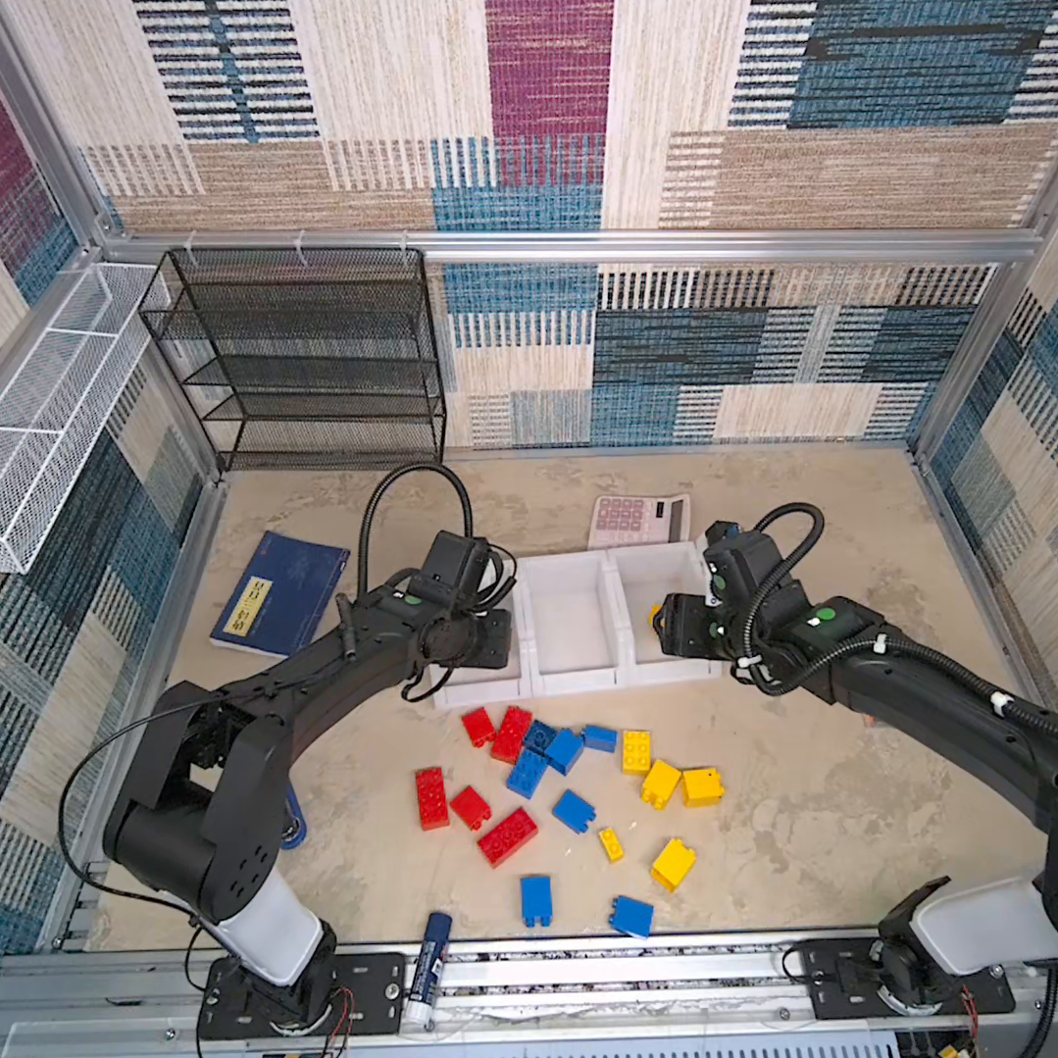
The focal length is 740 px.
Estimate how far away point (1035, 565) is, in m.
1.003
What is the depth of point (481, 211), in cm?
94.3
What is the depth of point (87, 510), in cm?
93.7
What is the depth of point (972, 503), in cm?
115.0
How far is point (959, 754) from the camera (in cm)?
52.3
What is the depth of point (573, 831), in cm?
85.0
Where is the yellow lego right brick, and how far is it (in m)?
(702, 787), 0.856 m
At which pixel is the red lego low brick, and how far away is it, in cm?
(517, 828), 83.5 cm
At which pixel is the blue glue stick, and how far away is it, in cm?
(439, 926), 78.3 cm
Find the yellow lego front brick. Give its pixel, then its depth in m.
(677, 859), 0.807 m
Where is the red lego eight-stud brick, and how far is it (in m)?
(515, 725), 0.910 m
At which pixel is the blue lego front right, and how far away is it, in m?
(629, 915), 0.794 m
